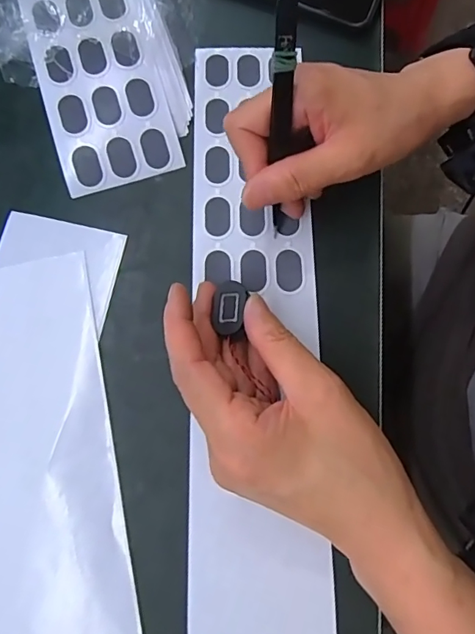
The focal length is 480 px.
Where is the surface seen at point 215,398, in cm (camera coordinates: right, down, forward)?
(-0.9, 3.2, 21.7)

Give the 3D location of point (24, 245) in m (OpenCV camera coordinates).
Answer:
(-0.126, -0.045, 0.284)

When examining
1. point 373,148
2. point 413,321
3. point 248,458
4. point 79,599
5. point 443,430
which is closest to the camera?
point 248,458

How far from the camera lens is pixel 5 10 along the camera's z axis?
0.28 m

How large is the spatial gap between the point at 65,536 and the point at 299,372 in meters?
0.15

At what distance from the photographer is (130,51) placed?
0.913 ft

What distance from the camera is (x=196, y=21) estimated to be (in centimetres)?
30.1

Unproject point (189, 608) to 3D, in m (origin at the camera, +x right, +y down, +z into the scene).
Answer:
(-0.023, 0.141, 0.271)

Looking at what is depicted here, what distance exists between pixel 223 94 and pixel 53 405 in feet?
0.70

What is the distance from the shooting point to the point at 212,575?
0.27 m

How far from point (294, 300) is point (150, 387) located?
9.5 cm

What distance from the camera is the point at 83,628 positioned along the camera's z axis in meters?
0.27

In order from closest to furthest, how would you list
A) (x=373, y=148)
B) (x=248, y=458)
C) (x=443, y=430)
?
(x=248, y=458) → (x=373, y=148) → (x=443, y=430)

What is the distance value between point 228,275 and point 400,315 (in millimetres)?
212

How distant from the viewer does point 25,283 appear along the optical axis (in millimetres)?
282

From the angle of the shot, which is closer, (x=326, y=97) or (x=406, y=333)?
(x=326, y=97)

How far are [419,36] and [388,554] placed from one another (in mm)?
1192

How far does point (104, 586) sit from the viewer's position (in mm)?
268

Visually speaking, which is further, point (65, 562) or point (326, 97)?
point (65, 562)

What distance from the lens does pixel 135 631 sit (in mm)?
268

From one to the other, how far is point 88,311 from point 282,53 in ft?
0.58

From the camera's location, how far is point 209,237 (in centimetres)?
28.7

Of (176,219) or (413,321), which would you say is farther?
(413,321)
